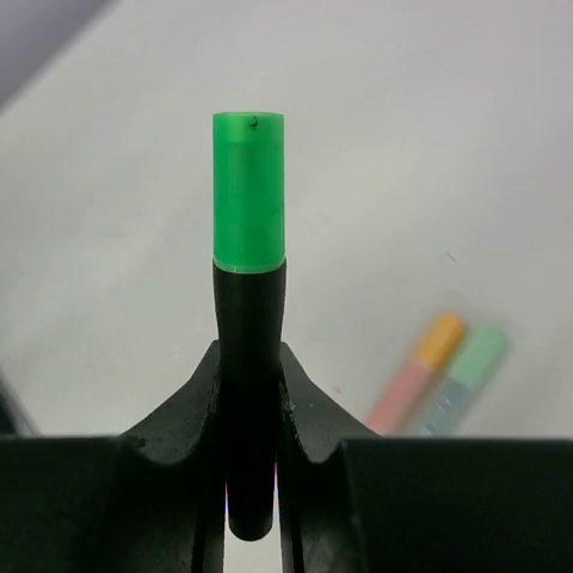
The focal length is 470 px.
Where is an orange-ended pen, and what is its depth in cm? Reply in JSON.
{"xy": [408, 387], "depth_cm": 32.6}
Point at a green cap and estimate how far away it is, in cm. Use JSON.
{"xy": [250, 226], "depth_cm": 9.2}
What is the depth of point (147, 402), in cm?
39.1
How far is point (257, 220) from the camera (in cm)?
9.2
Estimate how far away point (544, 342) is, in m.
0.328
